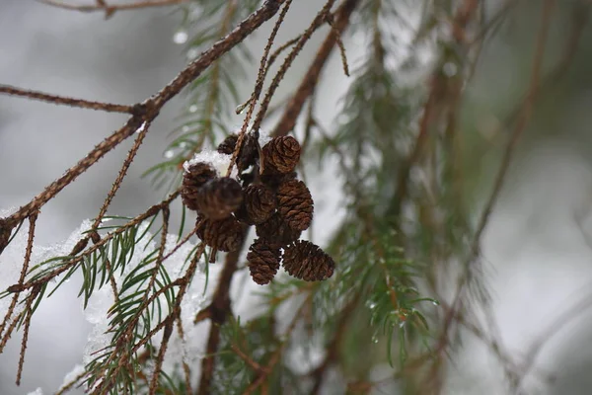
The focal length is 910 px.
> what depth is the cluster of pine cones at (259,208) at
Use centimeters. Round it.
40
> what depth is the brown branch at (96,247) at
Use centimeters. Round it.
40
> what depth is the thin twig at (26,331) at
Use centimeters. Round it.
39
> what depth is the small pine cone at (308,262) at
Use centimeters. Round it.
42
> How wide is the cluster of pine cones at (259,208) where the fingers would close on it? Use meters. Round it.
0.06
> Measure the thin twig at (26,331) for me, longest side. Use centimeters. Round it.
4
